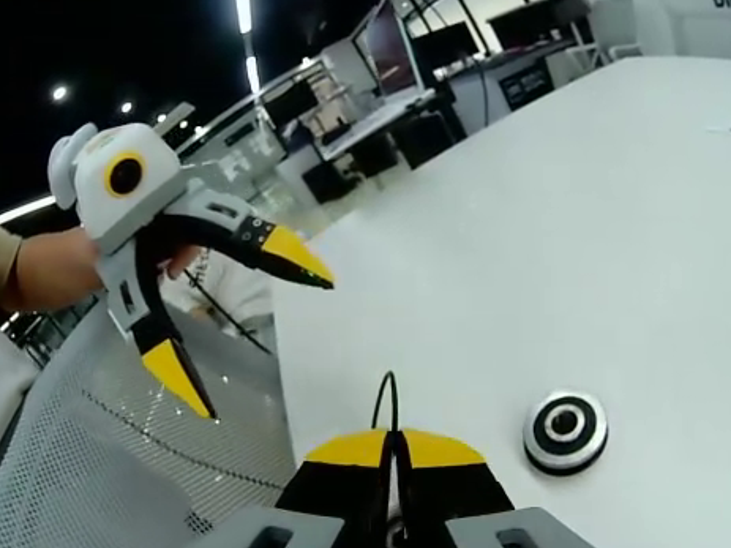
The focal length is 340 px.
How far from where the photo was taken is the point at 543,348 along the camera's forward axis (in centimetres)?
18.5

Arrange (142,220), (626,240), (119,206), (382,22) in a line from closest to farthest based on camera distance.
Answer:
(119,206), (142,220), (626,240), (382,22)

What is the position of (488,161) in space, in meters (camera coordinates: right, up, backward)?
(0.187, 0.172, -0.466)

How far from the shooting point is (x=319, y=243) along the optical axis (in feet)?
1.82

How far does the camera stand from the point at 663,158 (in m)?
0.24

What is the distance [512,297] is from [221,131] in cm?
516.5

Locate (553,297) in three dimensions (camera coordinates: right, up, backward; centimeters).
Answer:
(13.3, -1.8, -21.1)

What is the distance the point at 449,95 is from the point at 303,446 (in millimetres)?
747

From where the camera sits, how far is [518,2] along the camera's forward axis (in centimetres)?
227.2

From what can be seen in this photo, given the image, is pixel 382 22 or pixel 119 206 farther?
pixel 382 22

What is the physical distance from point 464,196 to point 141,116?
4.46 metres

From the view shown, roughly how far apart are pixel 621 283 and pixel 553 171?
0.703 feet

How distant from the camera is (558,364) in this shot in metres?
0.17

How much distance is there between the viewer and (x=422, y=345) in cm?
24.8

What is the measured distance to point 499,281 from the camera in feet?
0.84

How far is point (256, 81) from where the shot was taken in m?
4.24

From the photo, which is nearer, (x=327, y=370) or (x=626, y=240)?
(x=626, y=240)
